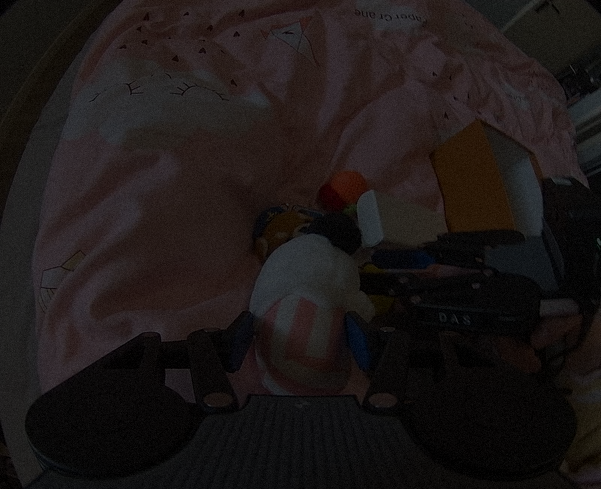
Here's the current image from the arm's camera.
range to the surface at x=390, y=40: 0.431 m
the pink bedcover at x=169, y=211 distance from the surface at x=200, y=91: 0.149 m
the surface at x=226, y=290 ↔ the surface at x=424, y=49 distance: 0.603 m
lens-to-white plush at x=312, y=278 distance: 0.140 m
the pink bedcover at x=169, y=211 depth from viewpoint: 0.165 m
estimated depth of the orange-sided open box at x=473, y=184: 0.323 m
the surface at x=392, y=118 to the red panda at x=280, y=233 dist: 0.245 m
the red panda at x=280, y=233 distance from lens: 0.256 m
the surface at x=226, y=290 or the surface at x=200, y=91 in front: The surface at x=226, y=290
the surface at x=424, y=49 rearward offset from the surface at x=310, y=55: 0.095 m
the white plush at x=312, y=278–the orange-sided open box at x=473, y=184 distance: 0.310 m
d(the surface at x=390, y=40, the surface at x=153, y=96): 0.483 m
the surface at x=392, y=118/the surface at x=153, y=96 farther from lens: The surface at x=392, y=118
